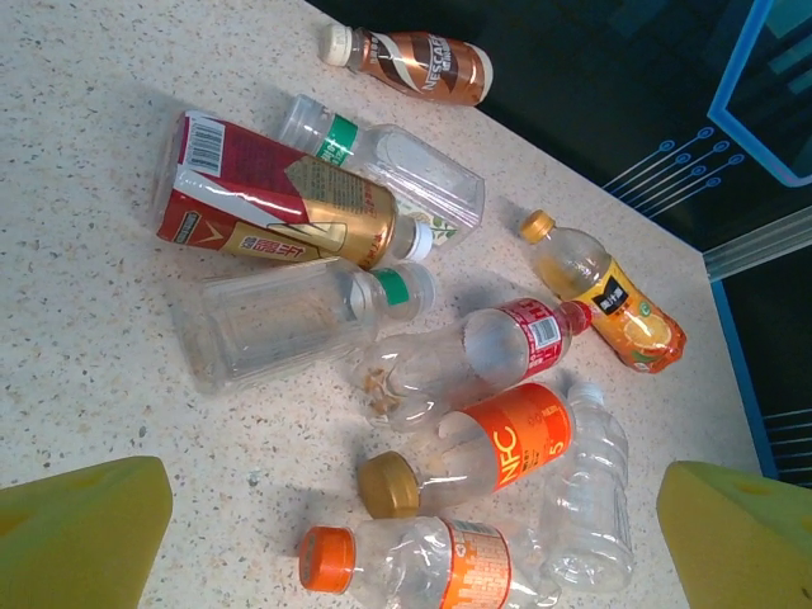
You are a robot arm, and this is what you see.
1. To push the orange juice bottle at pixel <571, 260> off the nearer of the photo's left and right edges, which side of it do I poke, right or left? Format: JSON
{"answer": "left"}
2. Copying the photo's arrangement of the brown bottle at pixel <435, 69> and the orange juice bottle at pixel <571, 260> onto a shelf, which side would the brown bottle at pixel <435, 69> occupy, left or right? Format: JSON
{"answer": "left"}
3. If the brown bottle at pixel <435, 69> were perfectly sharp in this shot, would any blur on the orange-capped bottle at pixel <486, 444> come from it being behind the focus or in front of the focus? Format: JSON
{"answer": "in front of the focus"}
